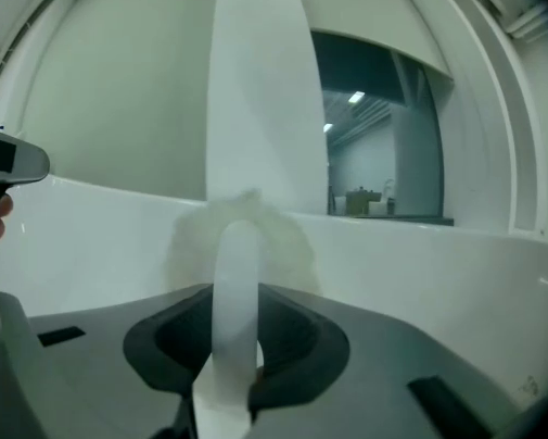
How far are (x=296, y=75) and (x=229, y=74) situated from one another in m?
0.13

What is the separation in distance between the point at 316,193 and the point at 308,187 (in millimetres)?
18

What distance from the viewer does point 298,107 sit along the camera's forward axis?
0.839 ft

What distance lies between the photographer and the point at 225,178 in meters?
0.26

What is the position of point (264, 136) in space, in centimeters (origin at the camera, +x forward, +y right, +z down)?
(25.9, -1.3, -14.1)

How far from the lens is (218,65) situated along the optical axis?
0.23m

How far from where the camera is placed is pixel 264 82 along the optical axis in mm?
243

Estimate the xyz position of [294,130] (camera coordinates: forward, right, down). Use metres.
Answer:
(0.262, 0.040, -0.151)

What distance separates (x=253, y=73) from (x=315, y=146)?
0.596ft

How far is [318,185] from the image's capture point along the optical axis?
11.08 inches

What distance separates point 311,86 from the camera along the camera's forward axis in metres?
0.25

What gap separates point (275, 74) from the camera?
242mm

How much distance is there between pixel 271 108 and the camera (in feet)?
0.83

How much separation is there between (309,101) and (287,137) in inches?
3.31

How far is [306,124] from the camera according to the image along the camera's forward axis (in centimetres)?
26.1

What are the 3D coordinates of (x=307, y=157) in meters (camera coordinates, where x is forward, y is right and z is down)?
(0.271, 0.060, -0.105)

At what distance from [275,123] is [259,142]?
4.5 centimetres

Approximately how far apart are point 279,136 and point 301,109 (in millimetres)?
67
